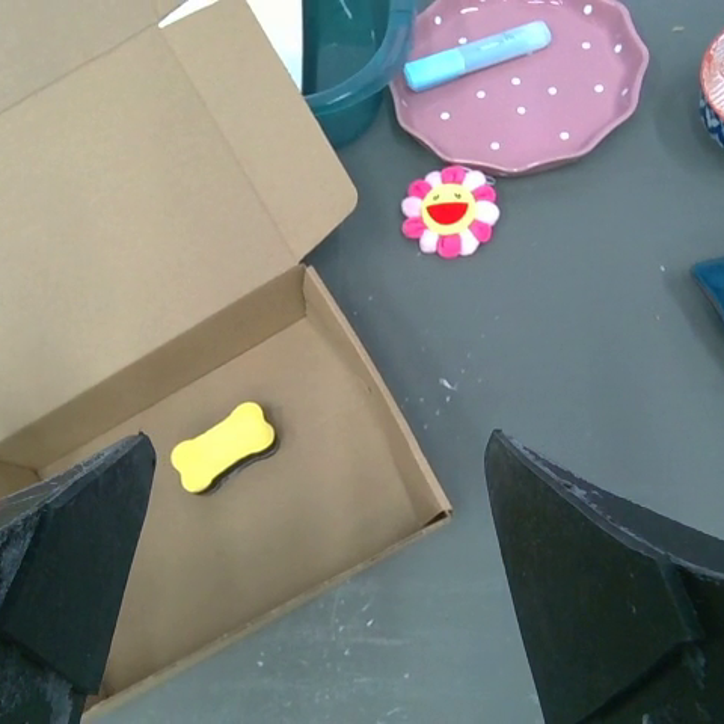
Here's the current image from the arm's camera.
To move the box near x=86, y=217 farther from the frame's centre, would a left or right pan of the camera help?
Right
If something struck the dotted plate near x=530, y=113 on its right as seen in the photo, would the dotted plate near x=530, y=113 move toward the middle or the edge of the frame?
The middle
